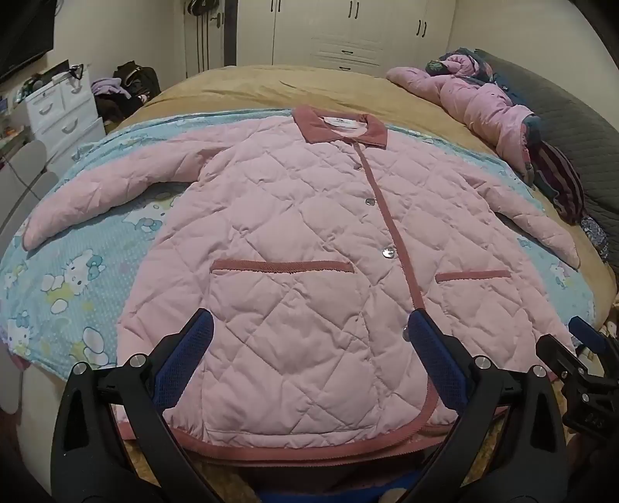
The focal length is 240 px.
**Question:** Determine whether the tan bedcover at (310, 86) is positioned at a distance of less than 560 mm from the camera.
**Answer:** Nope

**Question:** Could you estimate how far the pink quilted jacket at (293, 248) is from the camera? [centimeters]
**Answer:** Approx. 25 cm

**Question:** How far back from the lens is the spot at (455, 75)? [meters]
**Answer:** Approx. 0.98 m

